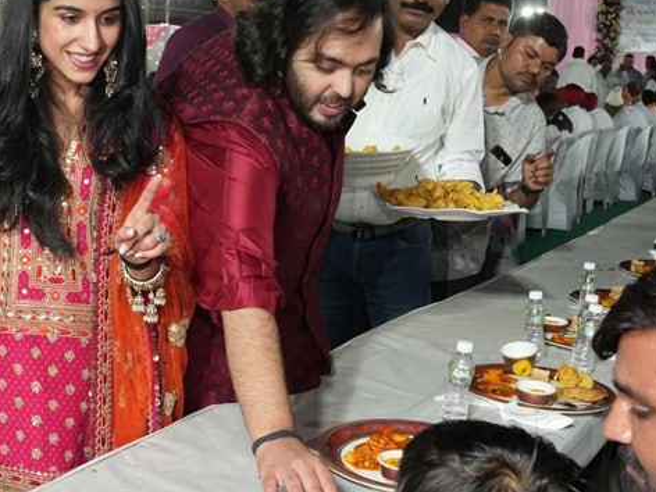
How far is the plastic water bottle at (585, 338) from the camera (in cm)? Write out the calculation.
Edge pixels: (593, 303), (581, 372)
Physical size ≈ 17.4 cm
Apparent size = √((593 − 581)² + (372 − 303)²) = 70 px
Focal length ≈ 1000 px
Depth = focal length × physical size ÷ apparent size = 1000 × 17.4 ÷ 70 = 248.6 cm
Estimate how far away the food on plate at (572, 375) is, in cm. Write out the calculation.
Edge pixels: (554, 377), (593, 377)
Physical size ≈ 8.6 cm
Apparent size = 593 − 554 = 39 px
Depth = focal length × physical size ÷ apparent size = 1000 × 8.6 ÷ 39 = 220.5 cm
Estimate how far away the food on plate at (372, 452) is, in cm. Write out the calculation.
Edge pixels: (349, 466), (404, 431)
Physical size ≈ 11.6 cm
Apparent size = √((404 − 349)² + (466 − 431)²) = 65 px
Depth = focal length × physical size ÷ apparent size = 1000 × 11.6 ÷ 65 = 178.5 cm
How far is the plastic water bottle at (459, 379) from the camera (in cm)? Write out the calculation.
Edge pixels: (463, 339), (453, 420)
Physical size ≈ 16.7 cm
Apparent size = √((463 − 453)² + (420 − 339)²) = 82 px
Depth = focal length × physical size ÷ apparent size = 1000 × 16.7 ÷ 82 = 203.7 cm
